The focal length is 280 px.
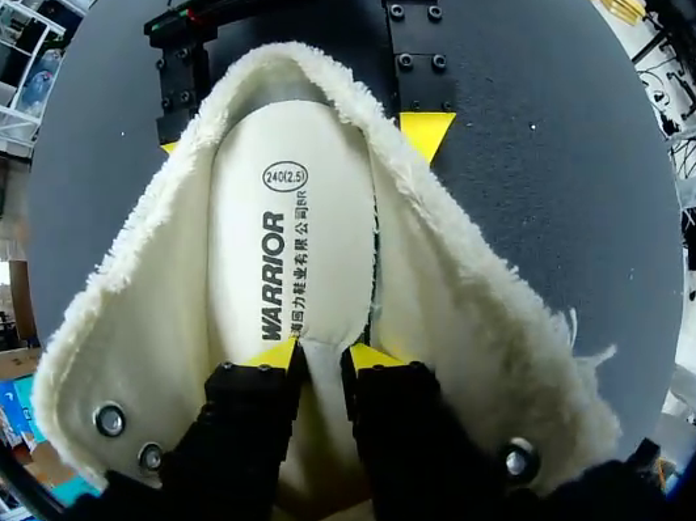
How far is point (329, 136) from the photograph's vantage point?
0.093 m

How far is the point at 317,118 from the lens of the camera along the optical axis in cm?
9.2

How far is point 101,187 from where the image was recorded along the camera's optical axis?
14.1 cm

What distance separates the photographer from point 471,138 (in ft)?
0.360

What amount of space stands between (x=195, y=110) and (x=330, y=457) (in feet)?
0.520

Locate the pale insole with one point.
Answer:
(294, 233)

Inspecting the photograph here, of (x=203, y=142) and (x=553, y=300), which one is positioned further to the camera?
(x=553, y=300)

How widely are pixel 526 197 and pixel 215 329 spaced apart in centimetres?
14.6

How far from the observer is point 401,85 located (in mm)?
81

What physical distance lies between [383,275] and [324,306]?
2.4 cm

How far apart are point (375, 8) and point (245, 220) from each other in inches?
5.69

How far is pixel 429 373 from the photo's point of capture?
7.5cm

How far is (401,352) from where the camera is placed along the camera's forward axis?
0.292 feet

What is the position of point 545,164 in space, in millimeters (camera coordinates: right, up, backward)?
(99, 45, -105)

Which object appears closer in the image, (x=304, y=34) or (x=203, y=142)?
(x=203, y=142)

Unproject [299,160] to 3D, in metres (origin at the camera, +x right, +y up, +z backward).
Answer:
(-0.017, 0.036, -0.094)

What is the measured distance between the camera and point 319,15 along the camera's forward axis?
0.116m
